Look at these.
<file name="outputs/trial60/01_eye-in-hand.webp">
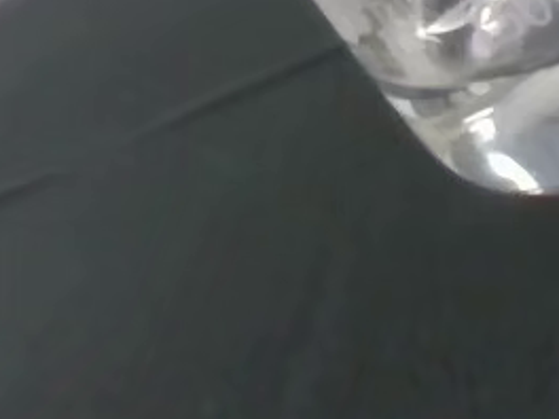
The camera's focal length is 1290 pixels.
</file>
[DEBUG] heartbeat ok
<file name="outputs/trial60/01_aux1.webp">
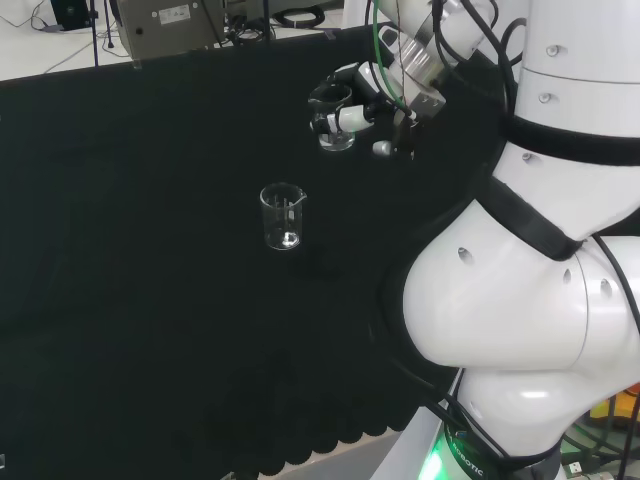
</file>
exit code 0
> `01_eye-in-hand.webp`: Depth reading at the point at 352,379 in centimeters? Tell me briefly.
Looks like 32.7 cm.
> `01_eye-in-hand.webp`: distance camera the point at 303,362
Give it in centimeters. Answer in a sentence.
I'd estimate 34.5 cm.
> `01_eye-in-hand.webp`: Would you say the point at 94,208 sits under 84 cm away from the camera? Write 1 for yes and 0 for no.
1
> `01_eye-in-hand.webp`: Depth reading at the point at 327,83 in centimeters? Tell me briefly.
Depth: 48.4 cm.
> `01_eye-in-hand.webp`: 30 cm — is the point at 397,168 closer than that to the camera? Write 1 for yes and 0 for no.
0
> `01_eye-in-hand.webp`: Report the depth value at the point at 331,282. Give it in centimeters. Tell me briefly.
37.0 cm from the camera.
